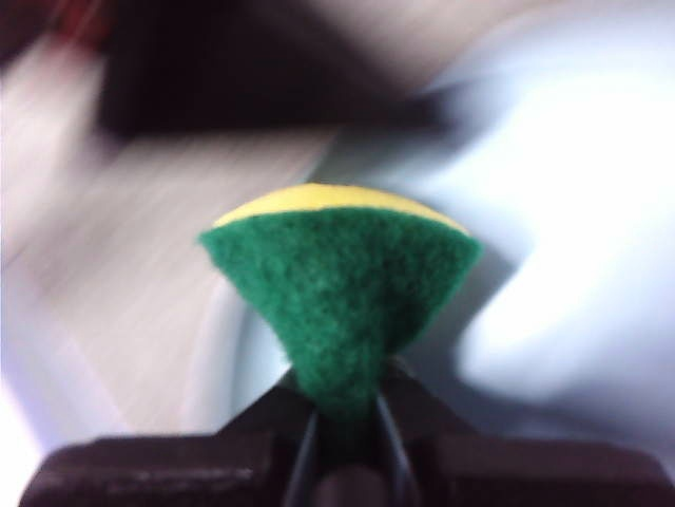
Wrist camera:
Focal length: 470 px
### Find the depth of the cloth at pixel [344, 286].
approx. 9.2 cm

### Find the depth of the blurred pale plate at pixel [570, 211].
approx. 16.8 cm

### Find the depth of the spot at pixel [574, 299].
approx. 16.4 cm

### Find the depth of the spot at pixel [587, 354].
approx. 16.0 cm

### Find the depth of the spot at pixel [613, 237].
approx. 16.2 cm

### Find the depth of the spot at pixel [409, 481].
approx. 6.8 cm

